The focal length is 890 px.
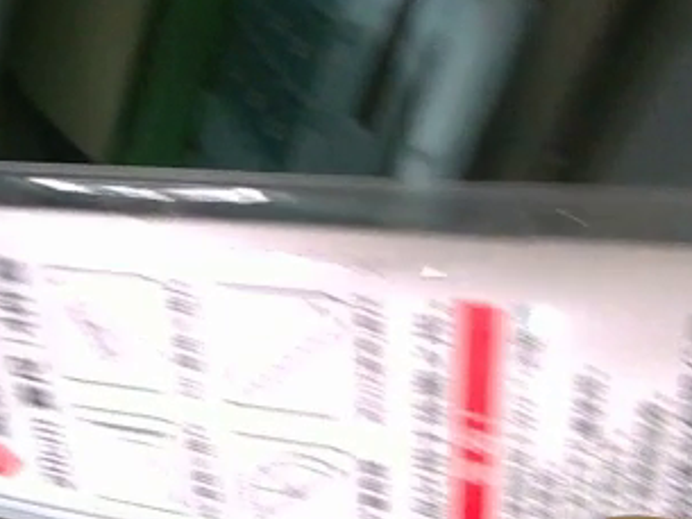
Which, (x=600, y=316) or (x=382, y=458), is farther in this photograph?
(x=382, y=458)

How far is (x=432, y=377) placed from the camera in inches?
5.62

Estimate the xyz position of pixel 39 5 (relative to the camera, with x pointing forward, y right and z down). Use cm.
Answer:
(29.2, -10.4, -8.7)

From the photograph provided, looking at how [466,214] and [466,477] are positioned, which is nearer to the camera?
[466,214]

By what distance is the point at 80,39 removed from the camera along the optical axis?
273mm

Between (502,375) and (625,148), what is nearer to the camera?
(502,375)

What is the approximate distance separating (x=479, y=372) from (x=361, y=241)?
0.092 ft

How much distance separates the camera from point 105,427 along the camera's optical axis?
0.544 feet

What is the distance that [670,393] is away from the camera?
0.134m

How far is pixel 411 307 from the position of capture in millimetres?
137

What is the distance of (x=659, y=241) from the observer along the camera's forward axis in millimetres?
123

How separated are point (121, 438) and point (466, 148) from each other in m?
0.083

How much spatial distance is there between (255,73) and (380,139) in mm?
59

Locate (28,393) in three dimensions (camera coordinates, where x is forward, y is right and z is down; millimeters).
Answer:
(167, -61, 26)

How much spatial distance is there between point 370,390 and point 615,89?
0.304 feet

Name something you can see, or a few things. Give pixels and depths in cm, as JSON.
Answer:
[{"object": "teal book", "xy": [343, 46], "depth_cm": 18.9}, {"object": "box", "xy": [411, 397], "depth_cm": 14.5}]

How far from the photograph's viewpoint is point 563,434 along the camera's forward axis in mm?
141

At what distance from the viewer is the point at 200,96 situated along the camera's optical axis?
0.251m
